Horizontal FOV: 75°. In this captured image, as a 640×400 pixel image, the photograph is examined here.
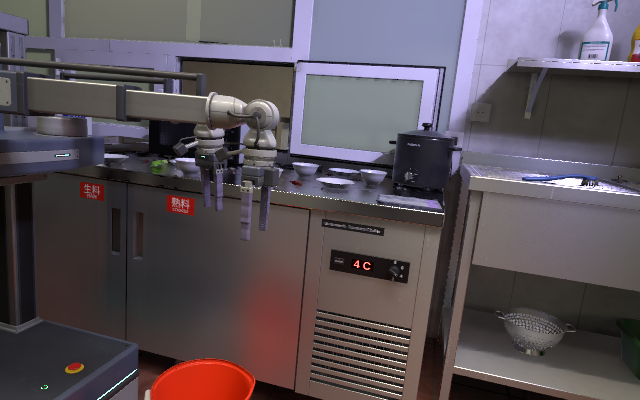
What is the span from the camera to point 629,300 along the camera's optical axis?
1.884 m

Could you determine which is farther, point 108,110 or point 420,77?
point 420,77

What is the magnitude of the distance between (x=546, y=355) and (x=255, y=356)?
3.768 feet

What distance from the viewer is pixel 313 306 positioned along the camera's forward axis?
139.4cm

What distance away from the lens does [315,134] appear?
2.051 metres

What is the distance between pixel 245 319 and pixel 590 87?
1.715 meters

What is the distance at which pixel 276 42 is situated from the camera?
2167 mm

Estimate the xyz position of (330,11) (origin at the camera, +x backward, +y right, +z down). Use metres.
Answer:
(-2.061, 0.051, -0.924)

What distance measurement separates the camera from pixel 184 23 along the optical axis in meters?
2.289

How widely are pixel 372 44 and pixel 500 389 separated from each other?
1647 mm

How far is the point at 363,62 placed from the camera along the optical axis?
6.740 ft

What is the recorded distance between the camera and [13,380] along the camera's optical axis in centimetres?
115.0

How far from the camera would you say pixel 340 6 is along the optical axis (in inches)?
80.48

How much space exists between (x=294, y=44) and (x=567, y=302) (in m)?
1.805

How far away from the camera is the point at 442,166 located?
1.669 metres

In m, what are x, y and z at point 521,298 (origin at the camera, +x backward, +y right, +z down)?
(-2.008, 0.963, 0.471)

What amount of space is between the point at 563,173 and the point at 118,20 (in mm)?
2464

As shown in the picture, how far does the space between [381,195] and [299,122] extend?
83.0 centimetres

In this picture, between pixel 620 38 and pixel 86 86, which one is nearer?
pixel 86 86

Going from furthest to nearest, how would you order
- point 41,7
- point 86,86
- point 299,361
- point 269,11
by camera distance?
point 41,7 → point 269,11 → point 299,361 → point 86,86

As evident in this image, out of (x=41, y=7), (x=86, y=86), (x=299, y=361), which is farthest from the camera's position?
(x=41, y=7)

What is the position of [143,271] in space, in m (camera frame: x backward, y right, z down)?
(-1.557, -0.654, 0.265)
